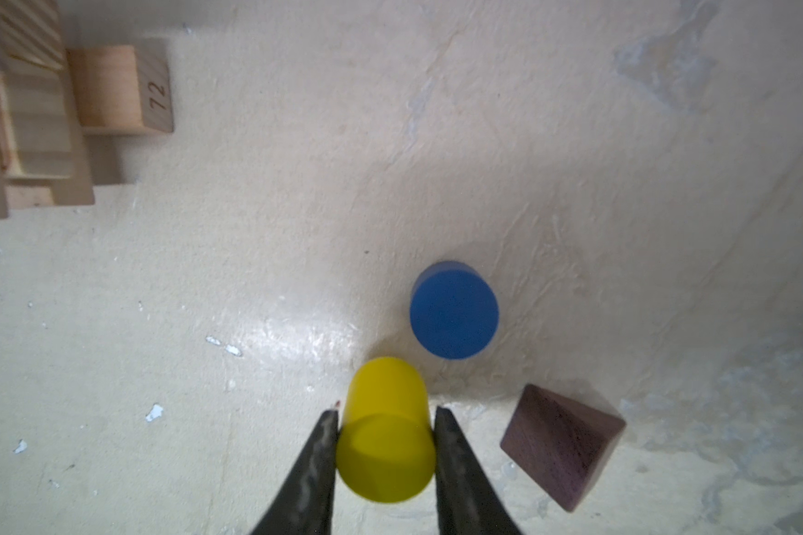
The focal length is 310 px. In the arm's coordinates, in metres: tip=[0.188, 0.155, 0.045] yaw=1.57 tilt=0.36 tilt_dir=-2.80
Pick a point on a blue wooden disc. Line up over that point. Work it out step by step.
Blue wooden disc: at (454, 311)
Going straight down, the gripper lands at: (382, 432)
Gap right in the picture ≈ 0.022 m
Gap up in the picture ≈ 0.031 m
Picture right, in the arm's axes = (cos(yaw), sin(yaw)) = (cos(1.57), sin(1.57)) = (0.001, 1.000)
Picture up, in the arm's axes = (-sin(yaw), cos(yaw)) = (-1.000, 0.001)
Move = gap right * picture right + gap up * picture up = 0.022 * (0.001, 1.000) + 0.031 * (-1.000, 0.001) = (-0.031, 0.022) m
Target = tip + move = (0.188, 0.155) + (-0.031, 0.022) = (0.157, 0.177) m
Length of the move = sqrt((-0.031)^2 + 0.022^2) = 0.038 m
Lined up to begin with (within 0.02 m)? 0.038 >= 0.02, so no
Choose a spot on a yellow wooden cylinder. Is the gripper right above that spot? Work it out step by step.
Yellow wooden cylinder: at (386, 442)
Going straight down, the gripper lands at: (382, 432)
Gap right in the picture ≈ 0.002 m
Gap up in the picture ≈ 0.003 m
Picture right, in the arm's axes = (cos(yaw), sin(yaw)) = (cos(1.57), sin(1.57)) = (0.001, 1.000)
Picture up, in the arm's axes = (-sin(yaw), cos(yaw)) = (-1.000, 0.001)
Move = gap right * picture right + gap up * picture up = 0.002 * (0.001, 1.000) + 0.003 * (-1.000, 0.001) = (-0.003, 0.002) m
Target = tip + move = (0.188, 0.155) + (-0.003, 0.002) = (0.185, 0.157) m
Length of the move = sqrt((-0.003)^2 + 0.002^2) = 0.004 m
Lined up (within 0.02 m)? 0.004 < 0.02, so yes
